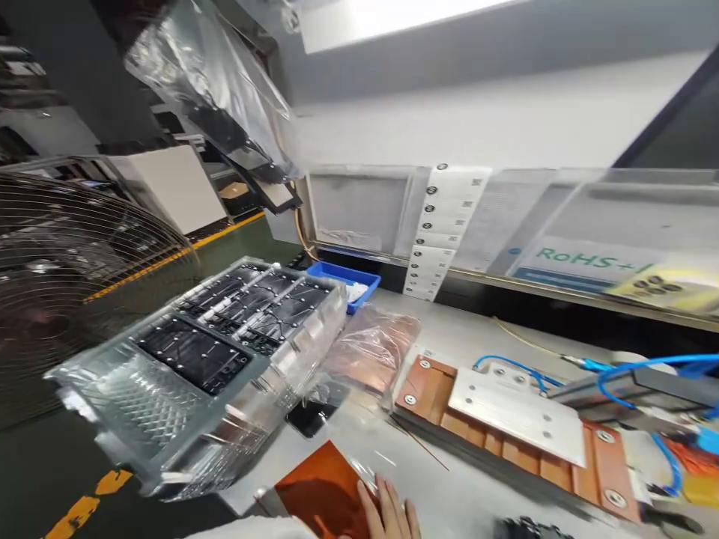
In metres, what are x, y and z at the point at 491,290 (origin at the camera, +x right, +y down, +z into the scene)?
(0.758, 0.171, 1.595)

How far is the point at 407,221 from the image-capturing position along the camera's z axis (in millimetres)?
590

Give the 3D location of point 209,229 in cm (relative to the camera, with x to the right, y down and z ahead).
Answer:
(-169.9, -61.3, 242.0)

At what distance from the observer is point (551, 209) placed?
0.470 metres

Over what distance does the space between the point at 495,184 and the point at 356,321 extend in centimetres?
48.7

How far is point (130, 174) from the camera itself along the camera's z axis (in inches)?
59.62

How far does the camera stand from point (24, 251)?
135.2 cm

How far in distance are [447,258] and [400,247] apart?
0.375 feet

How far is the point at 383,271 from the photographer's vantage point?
88.73 inches

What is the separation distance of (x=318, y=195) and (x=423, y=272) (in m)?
0.393

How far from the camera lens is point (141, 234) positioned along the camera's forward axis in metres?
1.768

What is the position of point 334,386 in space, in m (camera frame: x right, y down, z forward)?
(-0.057, 0.337, 0.510)

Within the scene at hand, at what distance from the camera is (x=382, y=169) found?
50.3cm

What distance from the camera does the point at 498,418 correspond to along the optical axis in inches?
16.96

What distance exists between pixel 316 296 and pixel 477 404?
0.368m

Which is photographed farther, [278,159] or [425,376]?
[425,376]

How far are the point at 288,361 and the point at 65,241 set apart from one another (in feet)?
8.057

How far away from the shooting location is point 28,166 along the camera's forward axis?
4.550ft

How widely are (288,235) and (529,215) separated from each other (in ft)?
2.048
